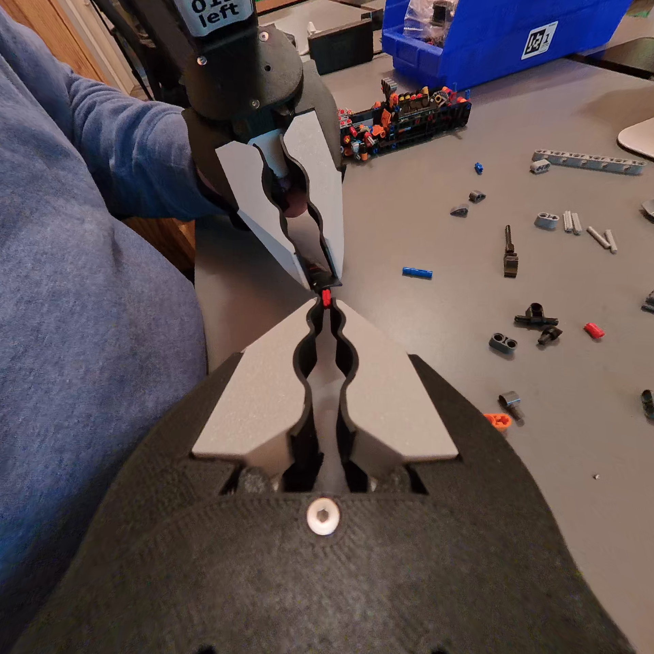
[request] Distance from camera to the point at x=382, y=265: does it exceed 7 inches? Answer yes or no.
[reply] yes
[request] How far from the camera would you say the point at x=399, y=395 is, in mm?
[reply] 79 millimetres
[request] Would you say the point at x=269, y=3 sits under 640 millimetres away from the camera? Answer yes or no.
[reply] no
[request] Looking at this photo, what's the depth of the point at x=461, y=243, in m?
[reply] 0.240 metres
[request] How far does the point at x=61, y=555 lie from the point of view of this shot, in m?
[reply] 0.120 metres
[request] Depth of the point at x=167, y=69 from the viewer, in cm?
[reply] 149.1 centimetres
